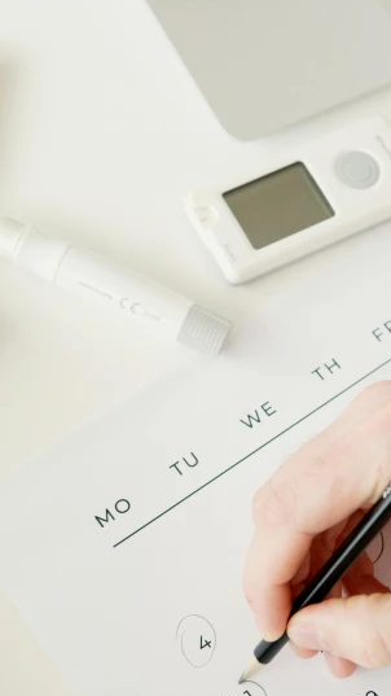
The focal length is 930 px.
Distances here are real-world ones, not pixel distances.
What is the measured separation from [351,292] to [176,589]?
0.60ft

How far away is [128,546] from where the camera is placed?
0.43 metres

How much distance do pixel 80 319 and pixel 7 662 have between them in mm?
170

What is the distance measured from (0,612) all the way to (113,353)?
14 cm

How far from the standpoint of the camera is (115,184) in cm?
51

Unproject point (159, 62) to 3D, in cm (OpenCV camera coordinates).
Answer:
(-2, -16, 54)

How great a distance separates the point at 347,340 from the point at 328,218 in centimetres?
7

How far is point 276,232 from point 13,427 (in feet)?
0.55

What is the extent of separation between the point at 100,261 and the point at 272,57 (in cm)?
16

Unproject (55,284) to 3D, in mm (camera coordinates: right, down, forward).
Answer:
(-71, -32, 472)

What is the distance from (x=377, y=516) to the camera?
1.24ft

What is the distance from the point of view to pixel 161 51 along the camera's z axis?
0.54m

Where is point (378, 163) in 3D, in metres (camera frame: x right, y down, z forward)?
(0.10, -0.10, 0.51)

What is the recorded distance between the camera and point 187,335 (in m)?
0.47

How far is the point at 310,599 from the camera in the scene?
1.31ft

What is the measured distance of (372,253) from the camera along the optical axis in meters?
0.51

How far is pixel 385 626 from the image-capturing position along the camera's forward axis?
38 cm

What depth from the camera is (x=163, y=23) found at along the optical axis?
53 cm

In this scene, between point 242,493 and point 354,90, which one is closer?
point 242,493

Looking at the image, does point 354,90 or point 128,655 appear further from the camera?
point 354,90

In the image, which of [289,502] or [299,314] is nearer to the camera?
[289,502]
